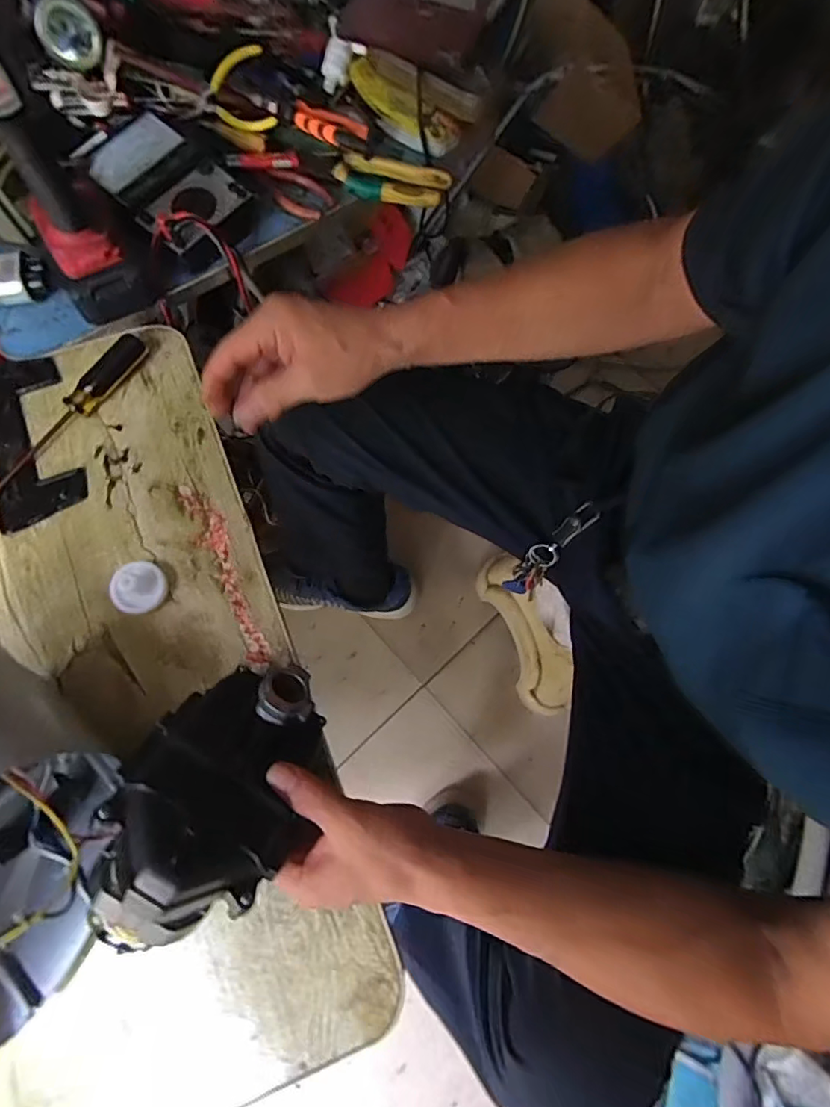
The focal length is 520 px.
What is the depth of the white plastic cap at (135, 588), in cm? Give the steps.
Edge pixels: (108, 589), (169, 589)
Physical size ~ 5.4 cm
Size in the image = 169 - 108 = 61 px
Depth = focal length * physical size / size in the image = 520 * 5.4 / 61 = 46.0 cm
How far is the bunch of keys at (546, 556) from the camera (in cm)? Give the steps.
Edge pixels: (592, 503), (511, 593)
Physical size ~ 13.4 cm
Size in the image = sqrt((592 - 511)**2 + (593 - 503)**2) = 121 px
Depth = focal length * physical size / size in the image = 520 * 13.4 / 121 = 57.6 cm
